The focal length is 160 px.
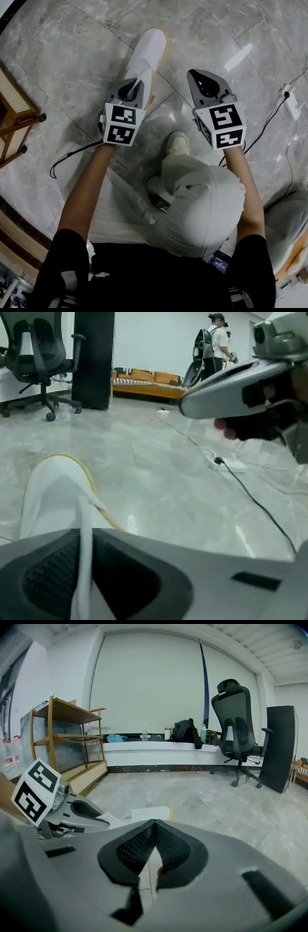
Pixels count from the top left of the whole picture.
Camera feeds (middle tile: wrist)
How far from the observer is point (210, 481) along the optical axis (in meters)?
0.688

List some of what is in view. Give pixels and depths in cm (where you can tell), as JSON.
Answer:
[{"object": "person", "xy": [215, 343]}, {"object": "black office chair", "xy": [37, 335], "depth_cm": 66.1}, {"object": "low orange bench", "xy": [146, 379], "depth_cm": 332.2}, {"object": "tall black cabinet", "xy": [93, 357], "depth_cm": 128.0}]

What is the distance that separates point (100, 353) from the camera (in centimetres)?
128.0

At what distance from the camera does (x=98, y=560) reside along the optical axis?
92 mm

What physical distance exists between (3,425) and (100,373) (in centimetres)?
108.0

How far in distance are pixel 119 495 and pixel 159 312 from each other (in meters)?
4.218

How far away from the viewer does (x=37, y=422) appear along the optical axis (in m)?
0.857

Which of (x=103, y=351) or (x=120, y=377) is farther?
(x=120, y=377)

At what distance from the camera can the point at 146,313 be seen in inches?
110.59

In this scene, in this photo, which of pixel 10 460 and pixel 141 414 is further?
pixel 141 414

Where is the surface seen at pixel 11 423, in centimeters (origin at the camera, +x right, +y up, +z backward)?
(-89.7, 26.8, -73.1)

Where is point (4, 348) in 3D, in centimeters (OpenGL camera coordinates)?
(-132.0, 116.1, -83.5)

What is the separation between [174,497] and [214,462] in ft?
1.227

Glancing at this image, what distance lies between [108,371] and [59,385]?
4.420 ft

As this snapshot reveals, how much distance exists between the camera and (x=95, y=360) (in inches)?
51.30

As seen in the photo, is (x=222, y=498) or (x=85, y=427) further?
(x=85, y=427)

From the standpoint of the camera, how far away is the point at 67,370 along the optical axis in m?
0.977

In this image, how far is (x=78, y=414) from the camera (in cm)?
126.2
